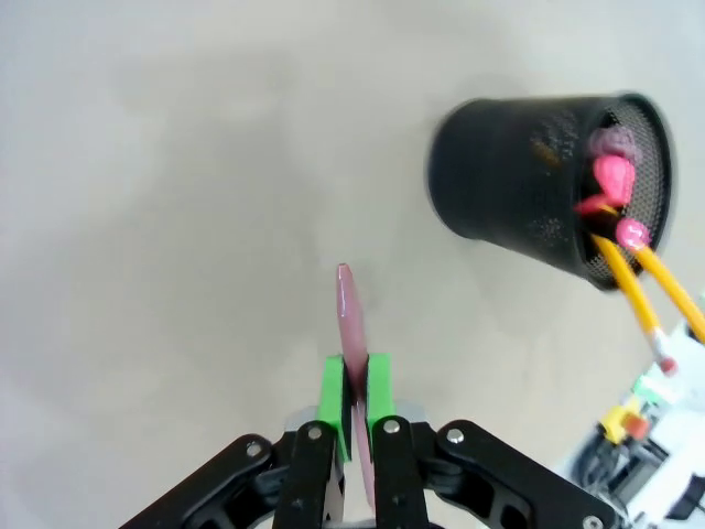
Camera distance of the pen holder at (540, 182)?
13.5 cm.
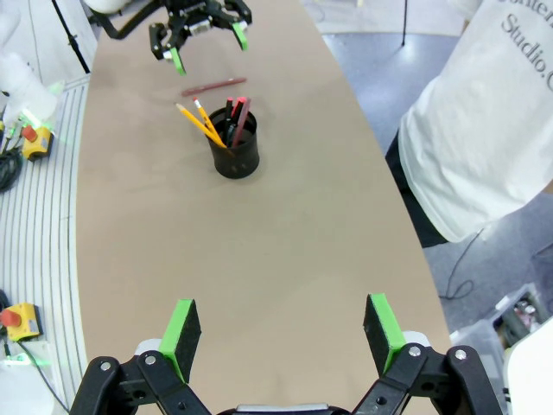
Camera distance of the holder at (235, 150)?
46.7 cm.
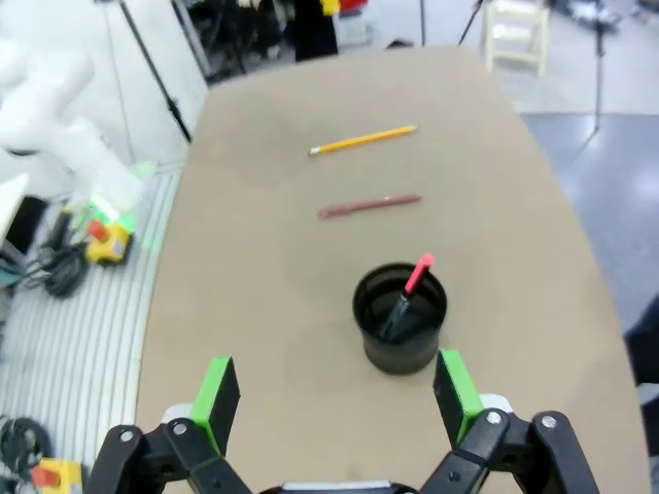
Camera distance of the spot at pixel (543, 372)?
34.8 cm.
